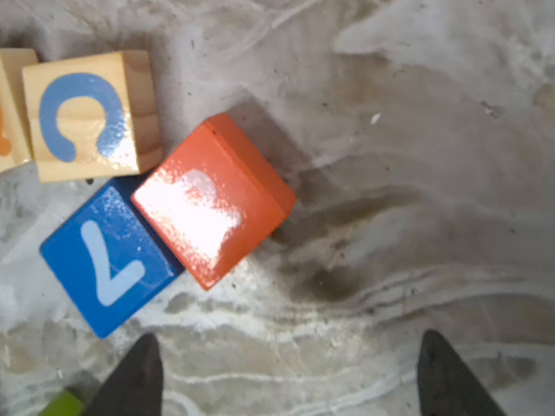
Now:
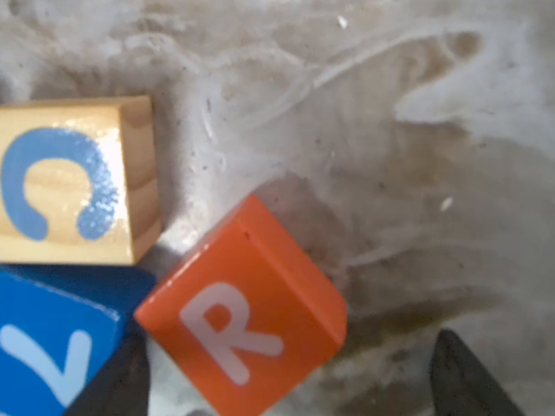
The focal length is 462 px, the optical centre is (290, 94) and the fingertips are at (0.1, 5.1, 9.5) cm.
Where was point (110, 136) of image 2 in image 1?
[119, 78]
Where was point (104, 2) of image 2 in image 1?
out of view
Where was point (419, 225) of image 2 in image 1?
[354, 137]
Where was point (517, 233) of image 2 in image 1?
[430, 141]
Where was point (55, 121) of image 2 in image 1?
[79, 68]
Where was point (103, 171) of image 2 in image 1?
[114, 105]
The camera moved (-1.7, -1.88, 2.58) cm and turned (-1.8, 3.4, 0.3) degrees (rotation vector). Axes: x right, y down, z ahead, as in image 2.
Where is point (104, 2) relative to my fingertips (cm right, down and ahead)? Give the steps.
Same point in image 1: out of view, so can't triangulate
Depth: about 9.9 cm
Right of the camera: about -4.0 cm
Down from the camera: about -1.8 cm
Offset = (right, down, depth) - fingertips = (-4.0, -1.8, 9.9) - (0.1, 5.1, 9.5) = (-4.1, -6.9, 0.4) cm
Between the fingers? no
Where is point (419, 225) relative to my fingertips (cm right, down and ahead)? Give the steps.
Same point in image 1: (354, 137)
Lens distortion: small
Corrected for the turn = (354, 137) rotated by (1.8, -3.4, -0.3) degrees = (326, 122)
Disparity in y = 122 - 225 = -103 px
Pixels from centre = 122 - 94 = 28 px
Depth = (focal length * move down - pixels from centre * move ahead) / disparity = (462 * (-1.88) - 28 * 2.58) / (-103) = (-868.56 - 72.24) / (-103) = -940.8 / (-103) = 9.1 cm
Right of the camera: about 2.6 cm
Down from the camera: about 2.4 cm
Offset = (right, down, depth) - fingertips = (2.6, 2.4, 9.1) - (0.1, 5.1, 9.5) = (2.5, -2.7, -0.4) cm
Between the fingers? no
